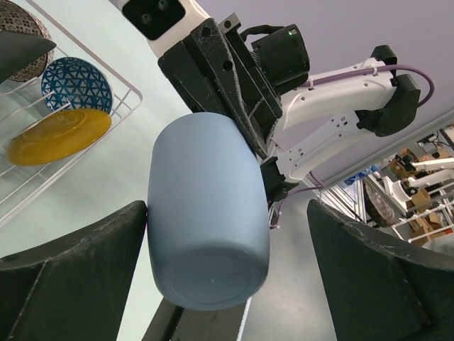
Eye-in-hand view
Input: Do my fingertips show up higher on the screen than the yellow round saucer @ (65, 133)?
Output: no
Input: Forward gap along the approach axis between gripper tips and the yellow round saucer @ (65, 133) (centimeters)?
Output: approximately 20.4 cm
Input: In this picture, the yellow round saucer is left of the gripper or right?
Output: left
